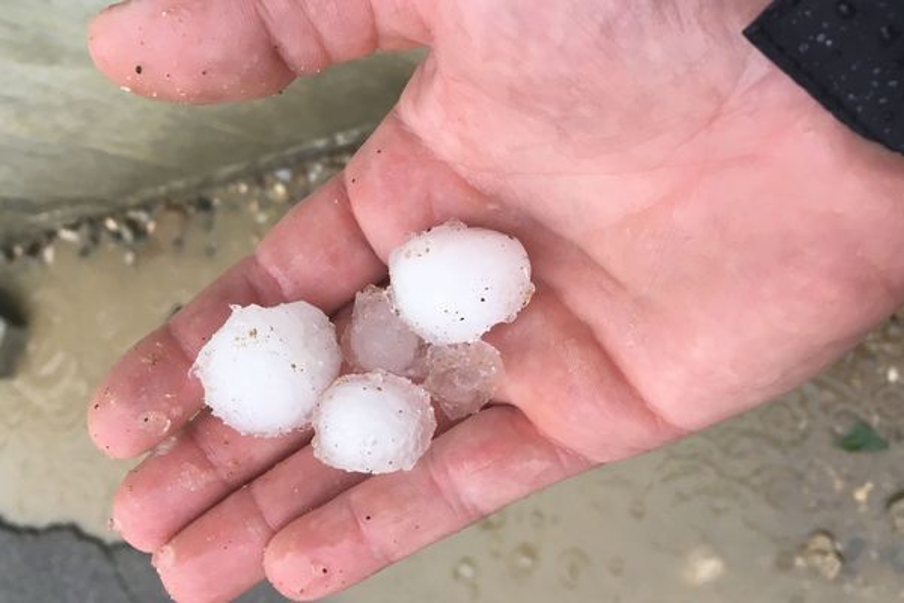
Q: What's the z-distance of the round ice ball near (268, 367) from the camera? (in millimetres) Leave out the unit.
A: 356
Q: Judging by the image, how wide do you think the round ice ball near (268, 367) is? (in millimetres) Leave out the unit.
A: 30
